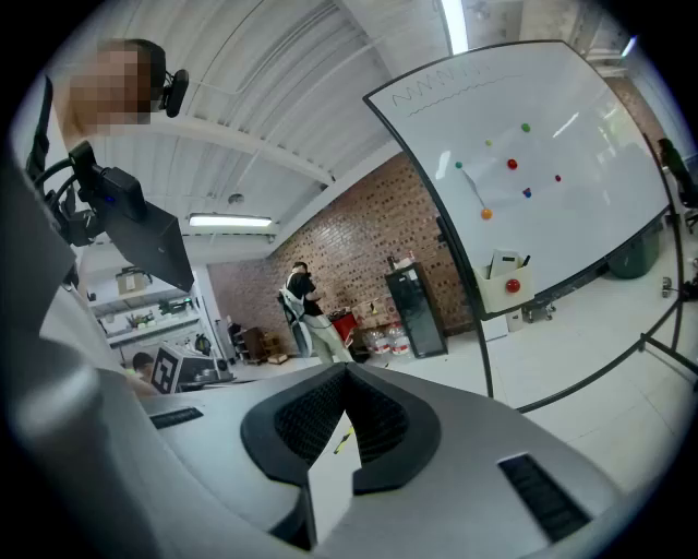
Question: Give me the range from the camera to the surface at (383, 284). (in meters) No need to be exact. Format: JSON
Answer: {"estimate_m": 2.4}

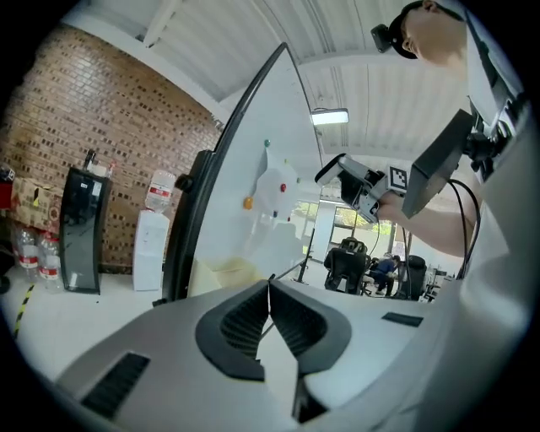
Question: Give me the range from the camera to the surface at (240, 250). (in meters) No need to be exact. Format: JSON
Answer: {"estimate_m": 0.3}

